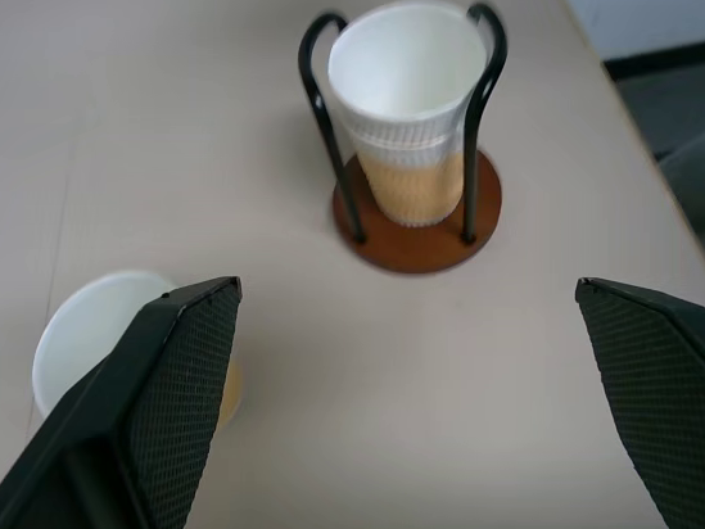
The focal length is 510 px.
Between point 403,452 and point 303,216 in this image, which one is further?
point 303,216

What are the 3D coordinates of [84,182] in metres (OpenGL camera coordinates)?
(-0.199, 0.061, -0.373)

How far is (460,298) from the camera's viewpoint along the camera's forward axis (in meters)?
0.29

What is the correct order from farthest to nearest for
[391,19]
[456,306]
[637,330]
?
[456,306]
[391,19]
[637,330]

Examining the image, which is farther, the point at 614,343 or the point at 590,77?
the point at 590,77

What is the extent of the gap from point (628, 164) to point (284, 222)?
219 mm

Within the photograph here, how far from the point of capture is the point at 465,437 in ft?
0.85

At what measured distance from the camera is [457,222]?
0.30 meters

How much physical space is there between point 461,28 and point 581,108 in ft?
0.47

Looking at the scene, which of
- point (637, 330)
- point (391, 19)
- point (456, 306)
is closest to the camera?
point (637, 330)

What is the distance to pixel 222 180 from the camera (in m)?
0.35

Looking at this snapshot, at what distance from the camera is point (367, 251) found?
0.30m

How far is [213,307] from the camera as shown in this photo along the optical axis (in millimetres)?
89

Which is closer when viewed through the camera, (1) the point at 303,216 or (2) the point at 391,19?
(2) the point at 391,19

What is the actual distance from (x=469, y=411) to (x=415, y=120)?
15.2 centimetres

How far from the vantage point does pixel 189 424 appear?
7.7 cm

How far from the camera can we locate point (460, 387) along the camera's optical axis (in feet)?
0.89

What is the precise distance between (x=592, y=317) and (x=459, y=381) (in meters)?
0.18

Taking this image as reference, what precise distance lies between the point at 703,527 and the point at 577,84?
0.33 metres

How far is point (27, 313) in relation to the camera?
33.0 centimetres

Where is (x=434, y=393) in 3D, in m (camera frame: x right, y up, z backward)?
(0.044, -0.069, -0.272)

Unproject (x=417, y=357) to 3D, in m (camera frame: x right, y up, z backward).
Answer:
(0.036, -0.052, -0.281)
